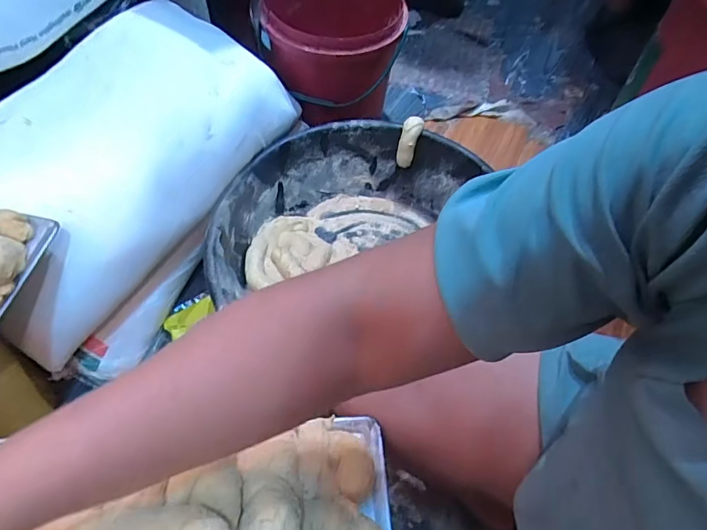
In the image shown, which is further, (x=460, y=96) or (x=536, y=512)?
(x=460, y=96)

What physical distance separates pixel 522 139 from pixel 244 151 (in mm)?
663

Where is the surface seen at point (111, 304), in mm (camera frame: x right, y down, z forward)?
(-405, 66, 786)

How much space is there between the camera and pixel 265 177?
0.931 m

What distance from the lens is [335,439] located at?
0.453 m

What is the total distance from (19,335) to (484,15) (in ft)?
4.345

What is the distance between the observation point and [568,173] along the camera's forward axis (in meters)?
0.250

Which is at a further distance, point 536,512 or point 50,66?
point 50,66

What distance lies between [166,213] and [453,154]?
1.808ft

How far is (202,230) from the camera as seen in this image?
2.876 feet

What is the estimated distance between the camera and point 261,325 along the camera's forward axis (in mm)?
295

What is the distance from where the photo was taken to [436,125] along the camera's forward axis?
1.182 m

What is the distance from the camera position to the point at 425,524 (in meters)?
0.731

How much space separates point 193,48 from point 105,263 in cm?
40.9

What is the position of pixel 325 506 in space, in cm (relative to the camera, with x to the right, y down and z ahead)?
(-2.3, 20.4, 39.7)

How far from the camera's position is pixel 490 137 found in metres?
1.118

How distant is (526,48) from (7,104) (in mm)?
1196

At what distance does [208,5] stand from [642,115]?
109.2 cm

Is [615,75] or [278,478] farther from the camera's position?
[615,75]

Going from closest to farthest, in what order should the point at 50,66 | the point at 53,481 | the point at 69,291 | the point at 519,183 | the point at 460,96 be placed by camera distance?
the point at 53,481, the point at 519,183, the point at 69,291, the point at 50,66, the point at 460,96

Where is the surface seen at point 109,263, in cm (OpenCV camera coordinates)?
(-39.9, -0.3, 76.8)

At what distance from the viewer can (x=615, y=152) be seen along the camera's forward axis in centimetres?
23.6

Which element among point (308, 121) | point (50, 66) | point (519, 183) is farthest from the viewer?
point (308, 121)
